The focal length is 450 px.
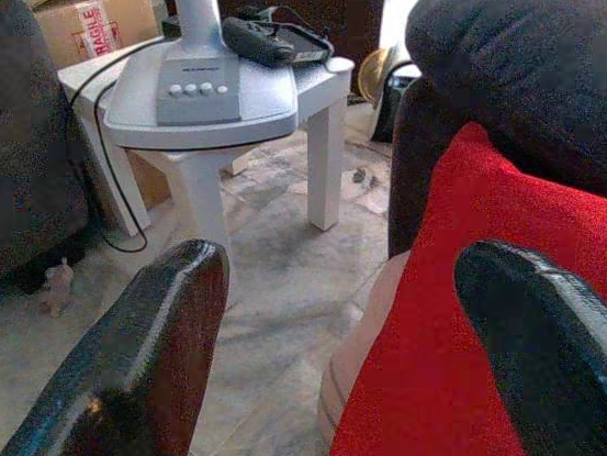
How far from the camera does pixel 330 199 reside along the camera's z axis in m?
0.881

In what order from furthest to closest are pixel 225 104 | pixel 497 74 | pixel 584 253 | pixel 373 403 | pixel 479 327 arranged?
pixel 225 104 > pixel 373 403 > pixel 497 74 > pixel 584 253 > pixel 479 327

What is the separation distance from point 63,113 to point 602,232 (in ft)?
2.430

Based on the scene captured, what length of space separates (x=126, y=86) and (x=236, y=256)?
40.1 cm

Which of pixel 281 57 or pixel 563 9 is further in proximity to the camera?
pixel 281 57

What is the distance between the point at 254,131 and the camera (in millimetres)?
532

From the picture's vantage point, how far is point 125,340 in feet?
0.208

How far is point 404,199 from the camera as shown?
0.497 metres

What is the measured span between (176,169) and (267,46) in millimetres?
197

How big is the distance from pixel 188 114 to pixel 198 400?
0.484 meters

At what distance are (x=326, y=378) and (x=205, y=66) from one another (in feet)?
1.440

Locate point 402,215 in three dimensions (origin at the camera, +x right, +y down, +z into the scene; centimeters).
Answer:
(11.4, -1.4, 51.4)

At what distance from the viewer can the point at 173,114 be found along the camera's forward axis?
0.523 meters

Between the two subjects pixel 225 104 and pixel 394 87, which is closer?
pixel 225 104

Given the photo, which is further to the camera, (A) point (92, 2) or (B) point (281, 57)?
(A) point (92, 2)

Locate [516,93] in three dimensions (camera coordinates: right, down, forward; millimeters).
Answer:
(149, -94, 306)

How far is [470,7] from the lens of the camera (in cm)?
31.3

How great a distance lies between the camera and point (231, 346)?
0.761m

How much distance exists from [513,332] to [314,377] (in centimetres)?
68.2

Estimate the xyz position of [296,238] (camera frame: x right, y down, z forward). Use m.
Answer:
(-0.014, 0.022, 0.919)

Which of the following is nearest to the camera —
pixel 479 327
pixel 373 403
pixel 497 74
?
pixel 479 327

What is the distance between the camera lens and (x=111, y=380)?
0.058 metres

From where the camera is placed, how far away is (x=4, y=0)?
578 millimetres
